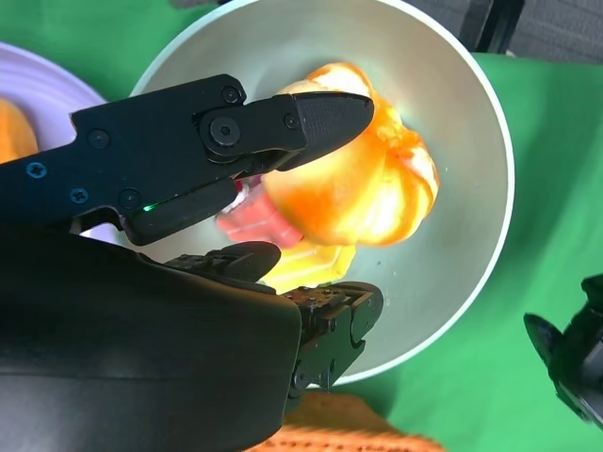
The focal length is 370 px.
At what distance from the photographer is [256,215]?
0.204 m

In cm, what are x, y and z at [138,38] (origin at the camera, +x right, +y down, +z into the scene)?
(-10.5, -11.7, 22.7)

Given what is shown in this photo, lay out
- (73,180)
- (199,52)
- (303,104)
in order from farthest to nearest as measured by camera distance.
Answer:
(199,52), (303,104), (73,180)

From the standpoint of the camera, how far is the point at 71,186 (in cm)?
6.4

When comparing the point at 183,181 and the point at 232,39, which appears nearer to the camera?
the point at 183,181

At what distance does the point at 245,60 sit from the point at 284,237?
96 millimetres

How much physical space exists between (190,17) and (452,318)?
0.245 metres

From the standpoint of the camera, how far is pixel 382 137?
0.653ft

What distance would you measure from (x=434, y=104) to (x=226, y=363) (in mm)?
187

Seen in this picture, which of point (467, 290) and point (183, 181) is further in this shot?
point (467, 290)

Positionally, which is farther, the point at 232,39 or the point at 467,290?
the point at 467,290

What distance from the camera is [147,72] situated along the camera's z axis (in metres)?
0.151

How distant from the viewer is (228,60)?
18.2 centimetres

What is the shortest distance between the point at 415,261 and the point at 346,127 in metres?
0.177

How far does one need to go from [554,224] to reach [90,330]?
355 millimetres

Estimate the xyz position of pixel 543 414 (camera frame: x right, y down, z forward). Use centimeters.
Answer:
(24.0, 19.3, 36.7)

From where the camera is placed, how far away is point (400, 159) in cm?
20.0

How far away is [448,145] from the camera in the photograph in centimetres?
21.4

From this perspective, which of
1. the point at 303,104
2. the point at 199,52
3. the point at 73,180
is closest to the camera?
the point at 73,180

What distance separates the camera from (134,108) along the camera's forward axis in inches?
2.72

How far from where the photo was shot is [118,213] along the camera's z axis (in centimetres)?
6.9

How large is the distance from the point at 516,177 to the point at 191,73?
256mm

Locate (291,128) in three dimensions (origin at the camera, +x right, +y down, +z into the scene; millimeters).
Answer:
(-3, -23, 88)
